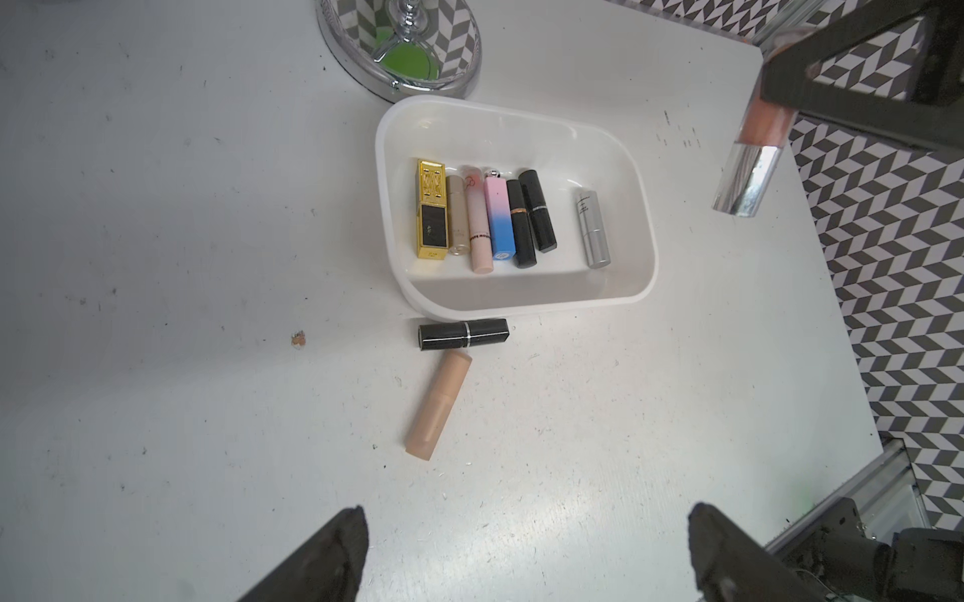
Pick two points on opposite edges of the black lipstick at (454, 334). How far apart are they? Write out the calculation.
Actual size ≈ 7.9 cm
Edges: (418, 338), (508, 330)
Size in pixels = sqrt((508 - 418)^2 + (338 - 330)^2) = 90 px
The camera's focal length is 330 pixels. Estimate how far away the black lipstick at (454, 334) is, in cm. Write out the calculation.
Distance = focal length * actual size / size in pixels = 330 * 7.9 / 90 = 29.0 cm
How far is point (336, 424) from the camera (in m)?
0.259
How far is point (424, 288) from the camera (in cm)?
30.3
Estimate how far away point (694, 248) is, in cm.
45.9
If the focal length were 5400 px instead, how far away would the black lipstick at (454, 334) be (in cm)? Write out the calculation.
Distance = focal length * actual size / size in pixels = 5400 * 7.9 / 90 = 474.0 cm
